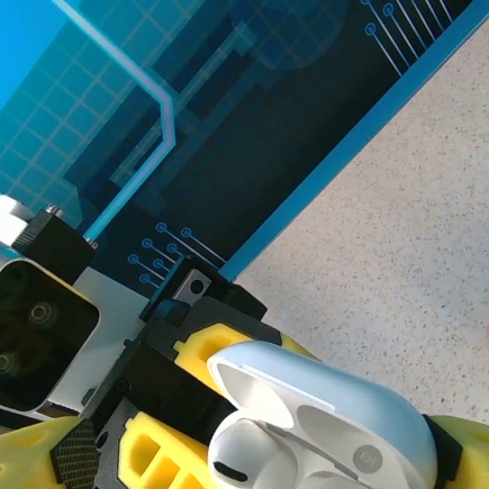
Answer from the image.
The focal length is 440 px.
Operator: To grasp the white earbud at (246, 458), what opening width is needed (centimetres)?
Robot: I'd put it at 1.3 cm.
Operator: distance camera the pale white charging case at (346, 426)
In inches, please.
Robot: Roughly 3.1 in.
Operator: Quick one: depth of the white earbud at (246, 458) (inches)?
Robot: The camera is 3.9 in from the white earbud at (246, 458).
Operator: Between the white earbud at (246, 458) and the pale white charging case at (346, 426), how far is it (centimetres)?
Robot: ~2.9 cm
